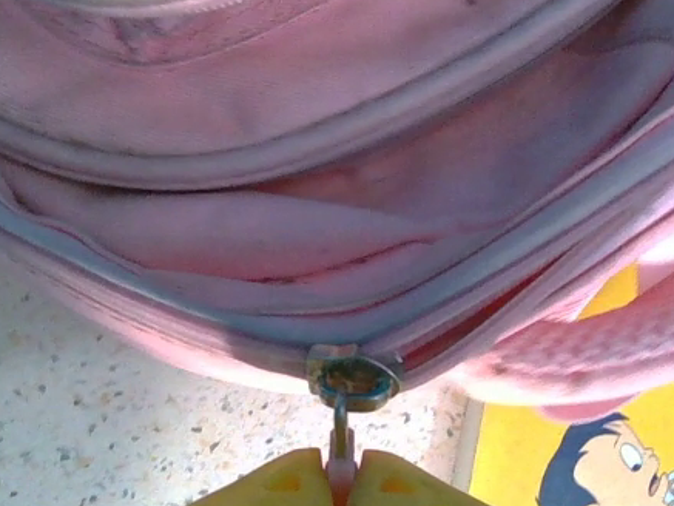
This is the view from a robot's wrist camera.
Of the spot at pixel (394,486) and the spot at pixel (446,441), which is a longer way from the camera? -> spot at pixel (446,441)
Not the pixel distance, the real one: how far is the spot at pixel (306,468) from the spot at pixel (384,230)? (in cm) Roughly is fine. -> 5
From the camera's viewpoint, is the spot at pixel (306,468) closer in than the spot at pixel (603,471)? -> Yes.
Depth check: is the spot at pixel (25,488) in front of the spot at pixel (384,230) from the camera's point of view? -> No.
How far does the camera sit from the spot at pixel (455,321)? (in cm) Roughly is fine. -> 10
